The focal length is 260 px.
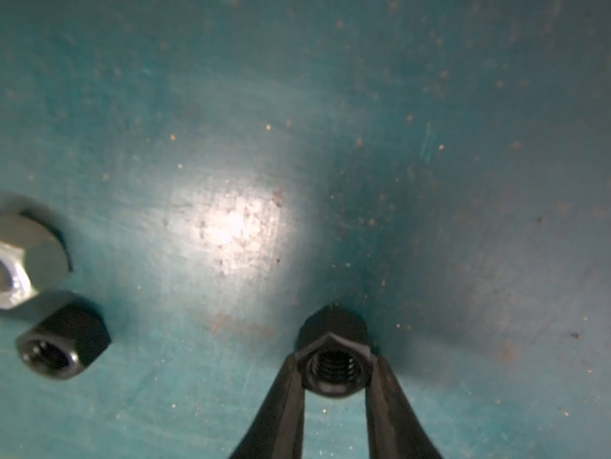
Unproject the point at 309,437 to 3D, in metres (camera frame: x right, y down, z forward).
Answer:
(0.002, 0.084, 0.113)

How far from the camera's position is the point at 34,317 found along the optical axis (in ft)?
0.35

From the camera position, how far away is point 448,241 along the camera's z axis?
0.08 metres

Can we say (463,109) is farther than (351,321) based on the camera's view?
No

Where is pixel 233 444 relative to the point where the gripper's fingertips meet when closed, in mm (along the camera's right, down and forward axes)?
(-42, 41, 25)

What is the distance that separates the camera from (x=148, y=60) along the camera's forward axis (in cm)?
7.1

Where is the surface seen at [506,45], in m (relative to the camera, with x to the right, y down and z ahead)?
(0.049, -0.042, 0.057)

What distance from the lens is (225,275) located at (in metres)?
0.09

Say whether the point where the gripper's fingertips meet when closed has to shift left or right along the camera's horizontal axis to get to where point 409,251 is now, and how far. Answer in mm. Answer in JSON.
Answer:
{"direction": "right", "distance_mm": 23}

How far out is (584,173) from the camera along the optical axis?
6.4 centimetres

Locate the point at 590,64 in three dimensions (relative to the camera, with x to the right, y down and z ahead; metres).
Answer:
(0.070, -0.038, 0.056)

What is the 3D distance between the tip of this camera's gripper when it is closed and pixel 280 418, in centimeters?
3.4

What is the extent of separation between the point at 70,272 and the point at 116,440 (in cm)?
8.3

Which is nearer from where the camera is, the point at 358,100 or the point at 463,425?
the point at 358,100

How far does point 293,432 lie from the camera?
7.6 centimetres

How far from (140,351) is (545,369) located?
0.15 meters

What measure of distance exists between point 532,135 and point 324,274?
69 millimetres

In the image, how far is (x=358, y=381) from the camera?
84 mm

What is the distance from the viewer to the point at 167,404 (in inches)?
4.58

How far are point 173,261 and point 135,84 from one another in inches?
1.95

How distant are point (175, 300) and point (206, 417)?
56mm

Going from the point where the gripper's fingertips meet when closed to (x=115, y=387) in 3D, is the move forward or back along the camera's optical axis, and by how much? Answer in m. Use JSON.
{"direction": "forward", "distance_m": 0.021}

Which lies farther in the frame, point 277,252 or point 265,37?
point 277,252

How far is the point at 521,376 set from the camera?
89 millimetres

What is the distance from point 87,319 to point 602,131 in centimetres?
17.0
